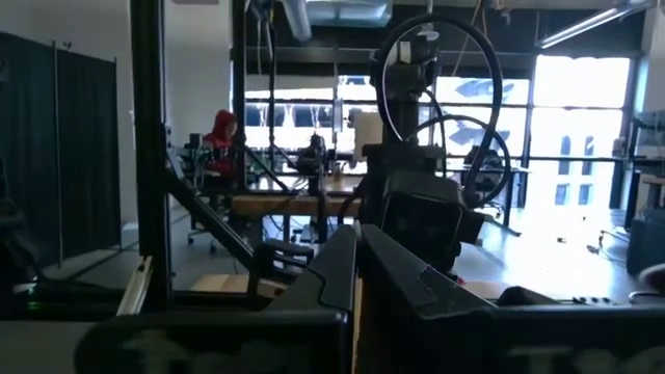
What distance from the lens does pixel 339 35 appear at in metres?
4.09

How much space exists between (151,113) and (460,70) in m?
4.46

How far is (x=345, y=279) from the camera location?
0.07 meters

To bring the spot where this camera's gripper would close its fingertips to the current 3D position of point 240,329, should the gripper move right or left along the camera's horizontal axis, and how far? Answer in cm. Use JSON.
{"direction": "left", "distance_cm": 2.0}

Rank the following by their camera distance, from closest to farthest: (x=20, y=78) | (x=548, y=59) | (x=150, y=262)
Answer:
(x=150, y=262)
(x=20, y=78)
(x=548, y=59)

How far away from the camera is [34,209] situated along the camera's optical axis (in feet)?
7.65

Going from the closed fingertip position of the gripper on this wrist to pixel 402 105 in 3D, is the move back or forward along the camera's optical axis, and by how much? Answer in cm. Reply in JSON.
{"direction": "forward", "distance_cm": 26.2}

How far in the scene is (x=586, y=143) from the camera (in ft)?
13.82

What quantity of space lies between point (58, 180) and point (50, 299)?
8.397 feet

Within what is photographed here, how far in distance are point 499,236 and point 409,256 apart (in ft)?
13.57

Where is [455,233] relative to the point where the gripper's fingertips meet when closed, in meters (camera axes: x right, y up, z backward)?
(0.062, -0.009, -0.087)

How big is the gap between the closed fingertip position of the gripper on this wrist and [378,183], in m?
0.15

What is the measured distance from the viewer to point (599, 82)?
162.39 inches

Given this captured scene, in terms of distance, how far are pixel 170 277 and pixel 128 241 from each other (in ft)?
10.52

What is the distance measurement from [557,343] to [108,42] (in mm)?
3837

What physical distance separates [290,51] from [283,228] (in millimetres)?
2645

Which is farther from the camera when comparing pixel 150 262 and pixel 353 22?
pixel 353 22

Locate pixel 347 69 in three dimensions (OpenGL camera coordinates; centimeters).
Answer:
(20.7, 141.9, -412.4)

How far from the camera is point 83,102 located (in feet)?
8.74

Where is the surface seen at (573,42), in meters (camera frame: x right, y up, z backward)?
(2.989, 1.767, -4.125)

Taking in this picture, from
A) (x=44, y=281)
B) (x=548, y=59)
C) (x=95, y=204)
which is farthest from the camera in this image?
(x=548, y=59)

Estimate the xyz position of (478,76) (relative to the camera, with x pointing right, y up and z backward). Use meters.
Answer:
(1.868, 1.379, -4.252)

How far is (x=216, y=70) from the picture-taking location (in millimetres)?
3687

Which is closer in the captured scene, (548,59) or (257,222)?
(257,222)

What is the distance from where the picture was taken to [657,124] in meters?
3.11

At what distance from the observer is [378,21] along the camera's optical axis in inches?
156.87

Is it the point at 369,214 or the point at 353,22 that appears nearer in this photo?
the point at 369,214
